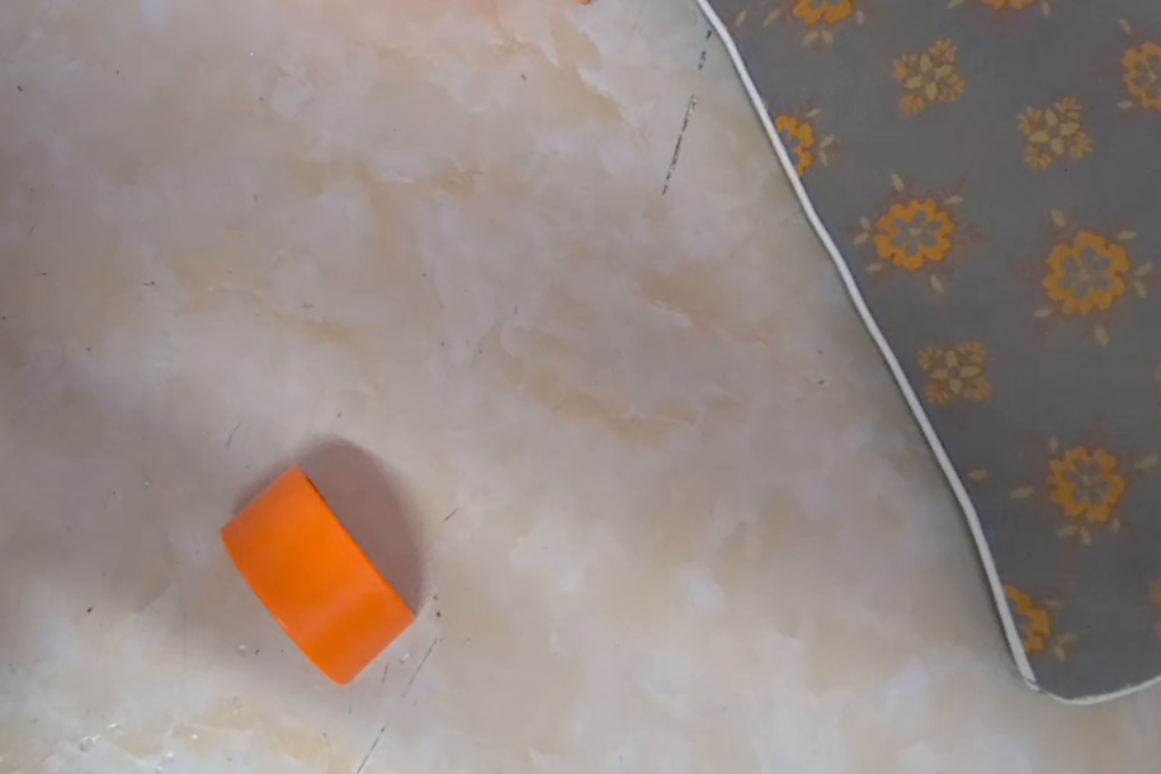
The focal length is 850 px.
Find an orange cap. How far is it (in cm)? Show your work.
Pixel: (310, 575)
Opposite edges: (255, 500), (375, 658)
Size in pixels = sqrt((375 - 255)**2 + (658 - 500)**2) = 198 px
Real size ~ 6.0 cm
Depth = focal length * real size / size in pixels = 850 * 6.0 / 198 = 25.8 cm
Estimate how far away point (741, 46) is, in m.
0.314
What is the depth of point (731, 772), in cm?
28.5
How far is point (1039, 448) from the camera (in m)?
0.275
